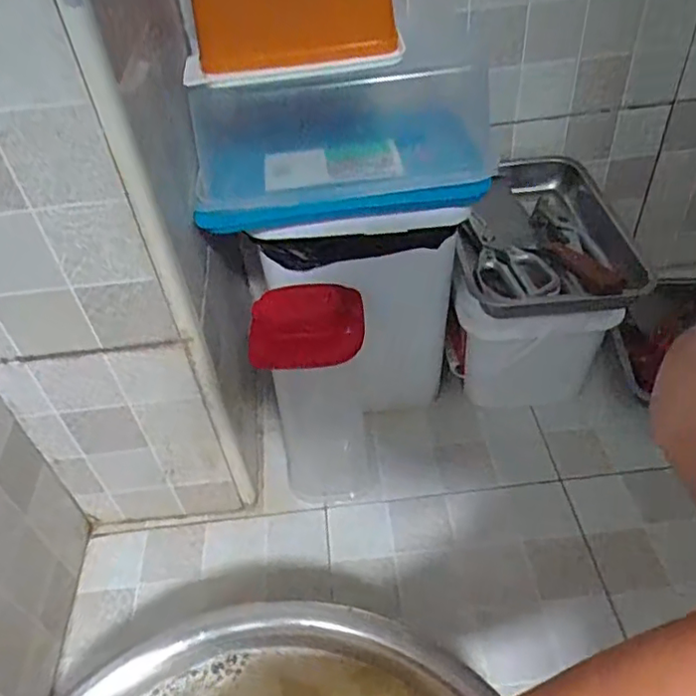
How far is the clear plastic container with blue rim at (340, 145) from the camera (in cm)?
61.3
